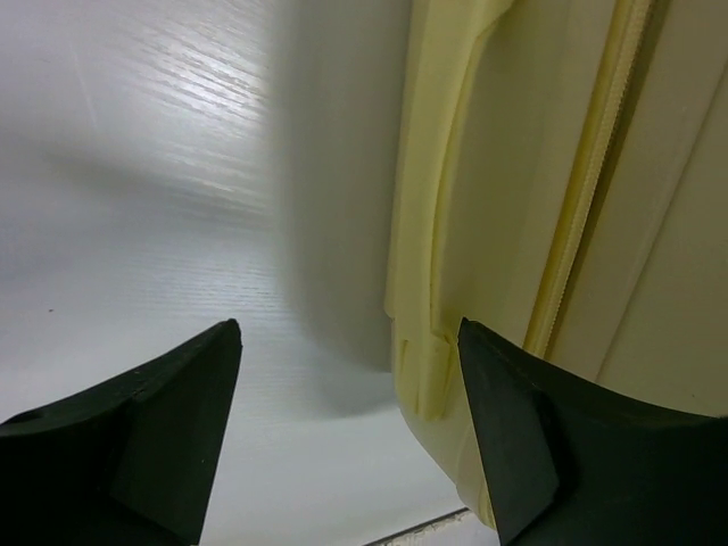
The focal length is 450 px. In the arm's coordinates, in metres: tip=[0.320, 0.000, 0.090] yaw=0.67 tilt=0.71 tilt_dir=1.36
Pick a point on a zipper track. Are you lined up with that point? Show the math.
Zipper track: pixel (630, 17)
Spot straight below the gripper: (255, 249)
Offset right in the picture ≈ 0.063 m
Offset up in the picture ≈ 0.091 m
Picture right, in the arm's axes = (cos(yaw), sin(yaw)) = (cos(0.67), sin(0.67)) = (0.784, 0.621)
Picture up, in the arm's axes = (-sin(yaw), cos(yaw)) = (-0.621, 0.784)
Move = offset right × picture right + offset up × picture up = 0.063 × (0.784, 0.621) + 0.091 × (-0.621, 0.784) = (-0.007, 0.110) m
Goal = tip + move = (0.320, 0.000) + (-0.007, 0.110) = (0.313, 0.110) m
Length of the move = √((-0.007)² + 0.110²) = 0.110 m
Lined up (within 0.02 m)? 0.110 ≥ 0.02, so no
